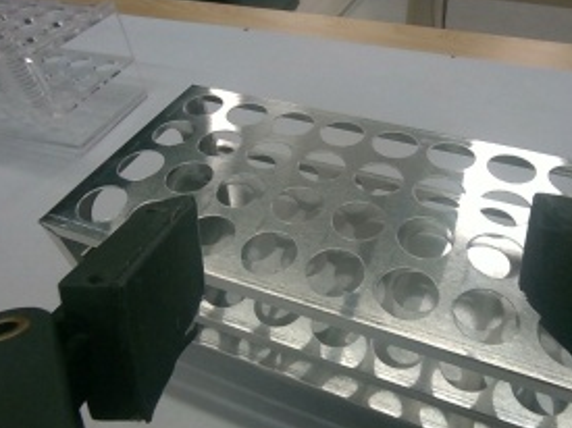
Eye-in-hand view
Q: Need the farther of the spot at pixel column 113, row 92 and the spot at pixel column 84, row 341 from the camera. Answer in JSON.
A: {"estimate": "spot at pixel column 113, row 92"}
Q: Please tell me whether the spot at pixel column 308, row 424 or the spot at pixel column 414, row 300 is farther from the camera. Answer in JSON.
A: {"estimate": "spot at pixel column 308, row 424"}
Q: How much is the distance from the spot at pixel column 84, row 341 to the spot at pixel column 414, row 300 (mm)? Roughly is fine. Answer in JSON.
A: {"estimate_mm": 92}
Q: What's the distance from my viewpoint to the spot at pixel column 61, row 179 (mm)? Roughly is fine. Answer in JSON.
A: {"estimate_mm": 311}
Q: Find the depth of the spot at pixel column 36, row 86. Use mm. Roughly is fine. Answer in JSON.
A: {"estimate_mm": 298}
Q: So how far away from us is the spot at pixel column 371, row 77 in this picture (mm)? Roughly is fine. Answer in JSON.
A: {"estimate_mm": 371}
